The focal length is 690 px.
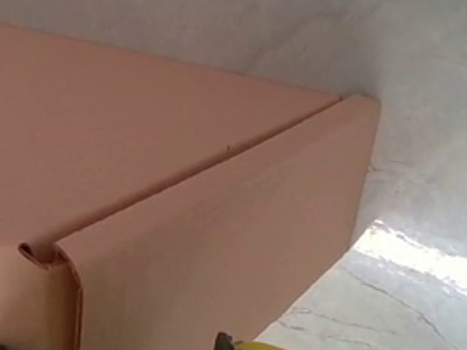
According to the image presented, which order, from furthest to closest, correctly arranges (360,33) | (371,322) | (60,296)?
(371,322)
(360,33)
(60,296)

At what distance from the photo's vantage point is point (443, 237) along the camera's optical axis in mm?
164

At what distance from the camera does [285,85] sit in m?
0.171

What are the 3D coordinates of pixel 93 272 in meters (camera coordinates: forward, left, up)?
(0.087, 0.018, -0.012)

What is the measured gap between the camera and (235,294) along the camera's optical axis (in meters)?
0.129

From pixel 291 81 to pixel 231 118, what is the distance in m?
0.032

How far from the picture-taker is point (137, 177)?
110mm

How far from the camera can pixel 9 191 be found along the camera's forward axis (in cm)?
10.0

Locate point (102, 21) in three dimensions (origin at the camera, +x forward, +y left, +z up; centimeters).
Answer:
(19.1, 3.7, 4.4)

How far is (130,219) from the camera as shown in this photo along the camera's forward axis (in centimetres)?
9.7

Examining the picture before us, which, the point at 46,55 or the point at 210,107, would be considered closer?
the point at 210,107

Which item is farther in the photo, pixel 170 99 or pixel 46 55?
pixel 46 55

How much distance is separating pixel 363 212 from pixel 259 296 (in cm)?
4.3

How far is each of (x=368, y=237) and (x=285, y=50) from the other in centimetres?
4.8

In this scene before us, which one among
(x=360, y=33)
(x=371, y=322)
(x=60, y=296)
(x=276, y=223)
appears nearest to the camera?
(x=60, y=296)

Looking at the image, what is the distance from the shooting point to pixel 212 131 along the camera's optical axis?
0.440 feet

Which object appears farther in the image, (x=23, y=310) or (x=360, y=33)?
(x=360, y=33)

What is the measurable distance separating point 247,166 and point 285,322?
83 millimetres

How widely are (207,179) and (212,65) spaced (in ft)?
0.234

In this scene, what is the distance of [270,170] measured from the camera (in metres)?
0.124

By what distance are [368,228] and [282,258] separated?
37 mm

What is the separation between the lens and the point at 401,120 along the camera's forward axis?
160 millimetres

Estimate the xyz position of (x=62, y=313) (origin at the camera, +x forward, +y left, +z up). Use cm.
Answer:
(8.7, 2.2, -1.8)
